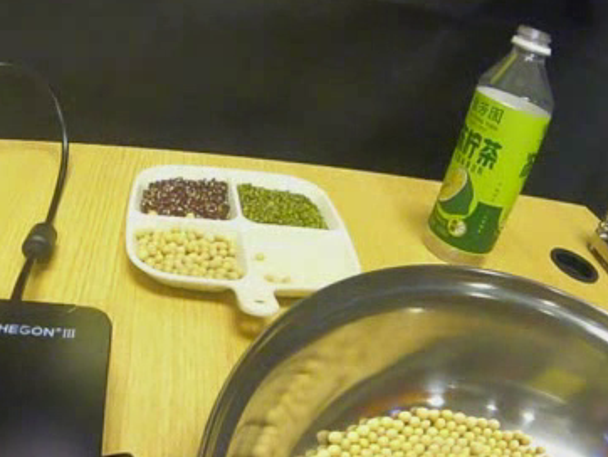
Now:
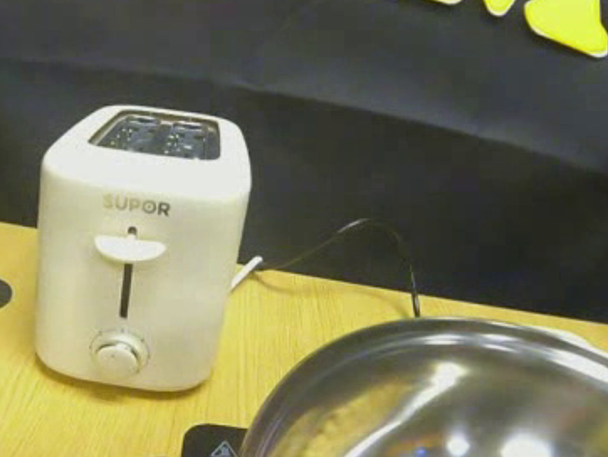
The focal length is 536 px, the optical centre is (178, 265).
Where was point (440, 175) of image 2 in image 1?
[147, 24]
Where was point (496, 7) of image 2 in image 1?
out of view
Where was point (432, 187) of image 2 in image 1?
[139, 38]
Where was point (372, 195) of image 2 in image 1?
[70, 57]
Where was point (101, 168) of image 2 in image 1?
out of view
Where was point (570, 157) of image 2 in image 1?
out of view
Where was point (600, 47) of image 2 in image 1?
out of view
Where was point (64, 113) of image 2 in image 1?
out of view
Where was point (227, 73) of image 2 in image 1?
out of view
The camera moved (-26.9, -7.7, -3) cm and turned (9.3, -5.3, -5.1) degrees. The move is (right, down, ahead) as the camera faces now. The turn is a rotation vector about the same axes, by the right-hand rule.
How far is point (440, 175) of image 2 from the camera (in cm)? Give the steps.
Match in image 1: (147, 24)
Lens distortion: too large to triangulate
Estimated depth: about 56.8 cm
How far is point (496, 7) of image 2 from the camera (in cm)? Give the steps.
Match in image 1: out of view, so can't triangulate
Estimated depth: about 48.3 cm
